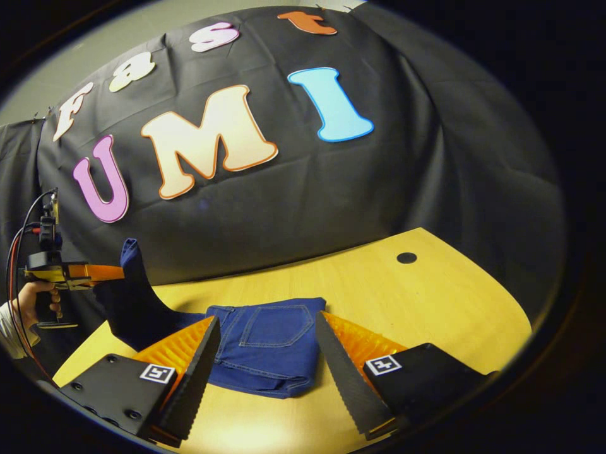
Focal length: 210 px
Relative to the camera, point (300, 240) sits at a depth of 0.58 meters.
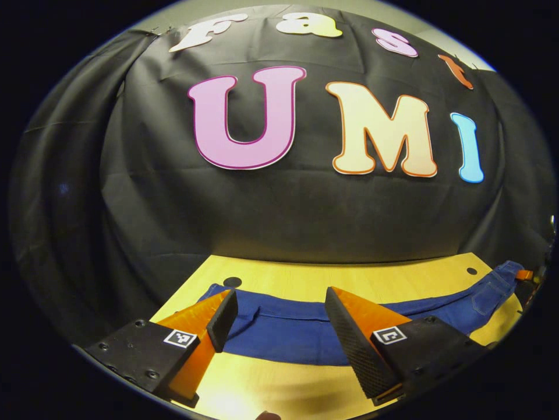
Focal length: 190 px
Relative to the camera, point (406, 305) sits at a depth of 0.31 meters.
